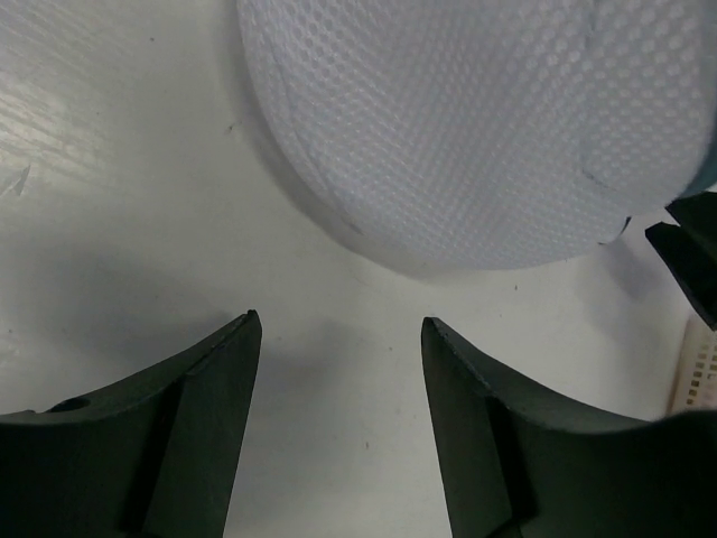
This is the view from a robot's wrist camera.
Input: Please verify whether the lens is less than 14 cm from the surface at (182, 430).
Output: yep
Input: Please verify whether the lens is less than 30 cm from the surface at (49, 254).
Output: yep
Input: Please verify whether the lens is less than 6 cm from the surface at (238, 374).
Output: nope
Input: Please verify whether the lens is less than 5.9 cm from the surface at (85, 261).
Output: nope
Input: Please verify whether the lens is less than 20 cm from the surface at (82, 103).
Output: yep
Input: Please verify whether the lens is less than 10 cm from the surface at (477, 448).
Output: yep
